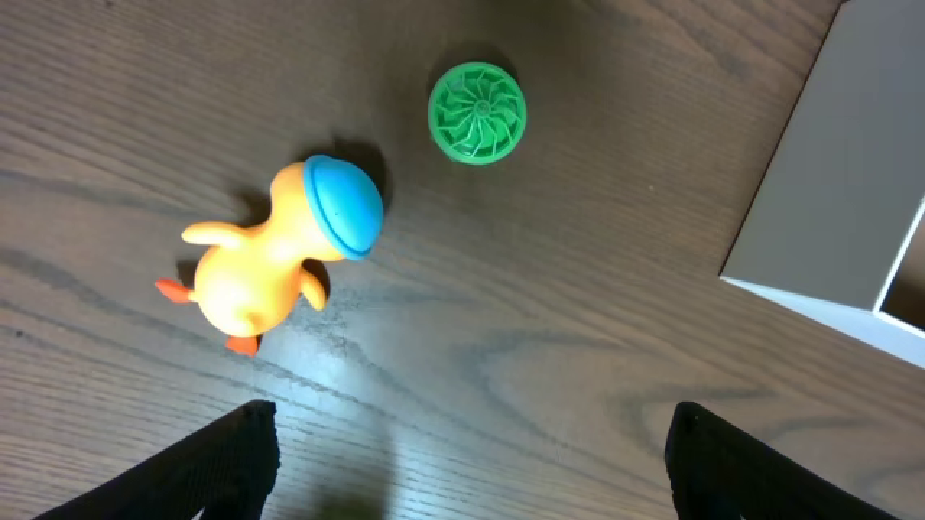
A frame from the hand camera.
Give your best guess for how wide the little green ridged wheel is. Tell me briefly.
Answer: Probably around 5.1 centimetres.
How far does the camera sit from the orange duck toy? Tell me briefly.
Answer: About 22.2 centimetres.
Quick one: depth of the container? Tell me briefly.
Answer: Looks like 21.4 centimetres.
